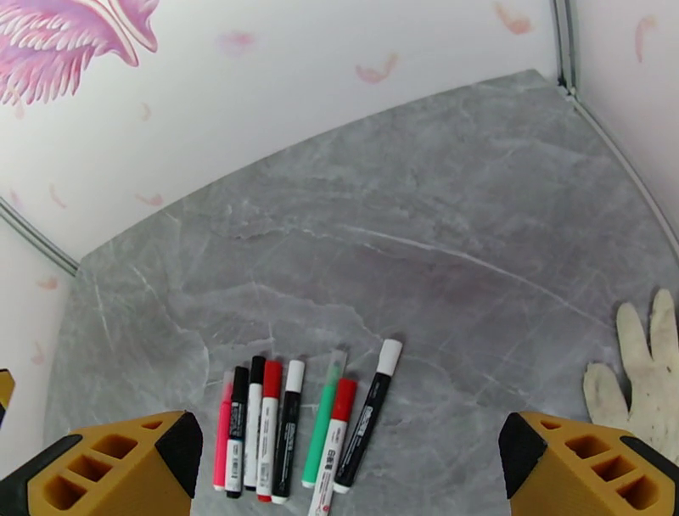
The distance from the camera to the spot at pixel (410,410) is 0.284 metres.
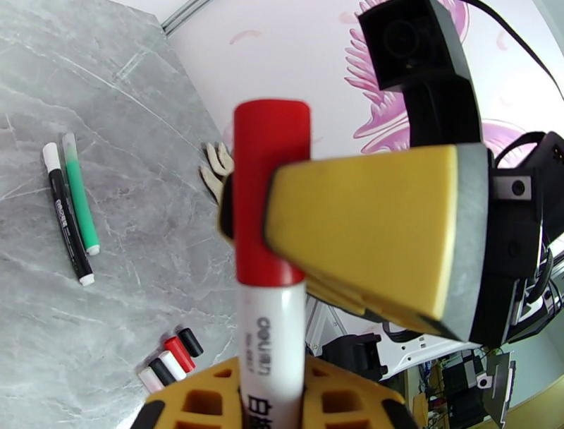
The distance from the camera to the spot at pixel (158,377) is 0.235 metres.
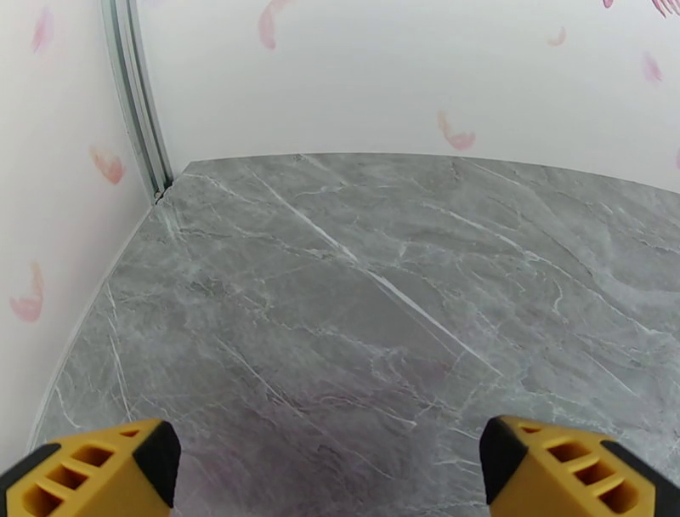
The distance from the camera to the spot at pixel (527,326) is 0.233 metres.
